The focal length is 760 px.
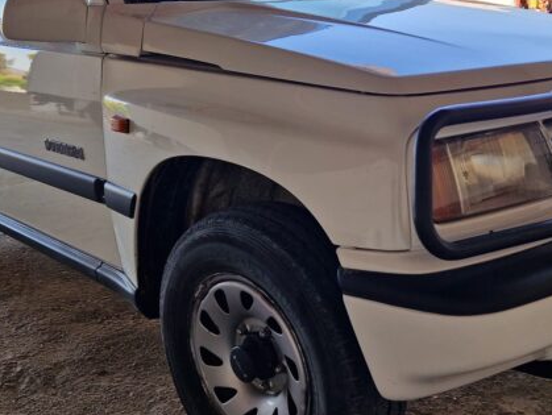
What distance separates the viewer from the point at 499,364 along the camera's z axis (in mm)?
1579

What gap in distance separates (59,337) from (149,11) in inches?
58.8

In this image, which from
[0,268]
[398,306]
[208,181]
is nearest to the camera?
[398,306]

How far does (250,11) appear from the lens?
7.10 feet

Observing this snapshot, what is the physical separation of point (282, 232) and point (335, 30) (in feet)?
1.84

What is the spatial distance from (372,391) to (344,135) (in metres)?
0.58

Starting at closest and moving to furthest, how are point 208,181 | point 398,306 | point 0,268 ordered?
point 398,306 < point 208,181 < point 0,268

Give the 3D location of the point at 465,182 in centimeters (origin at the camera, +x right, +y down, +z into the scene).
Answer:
(41, -5, 160)

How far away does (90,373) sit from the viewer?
280 centimetres

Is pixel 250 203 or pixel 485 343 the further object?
pixel 250 203

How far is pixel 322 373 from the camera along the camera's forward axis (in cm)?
171

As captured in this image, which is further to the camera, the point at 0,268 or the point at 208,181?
the point at 0,268

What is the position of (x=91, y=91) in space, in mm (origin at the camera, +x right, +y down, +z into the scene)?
(-567, -359, 2360)

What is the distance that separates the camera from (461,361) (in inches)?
60.6

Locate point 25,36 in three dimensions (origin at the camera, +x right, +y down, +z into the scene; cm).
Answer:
(-79, -54, 243)

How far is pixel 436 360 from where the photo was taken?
154 cm

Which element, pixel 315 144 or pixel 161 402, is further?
pixel 161 402

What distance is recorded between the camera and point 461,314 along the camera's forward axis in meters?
1.49

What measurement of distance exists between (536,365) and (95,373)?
162 cm

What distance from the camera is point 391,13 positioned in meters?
2.24

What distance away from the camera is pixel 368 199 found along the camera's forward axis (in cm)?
156

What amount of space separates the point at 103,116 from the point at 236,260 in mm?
750

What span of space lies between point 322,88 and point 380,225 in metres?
0.34
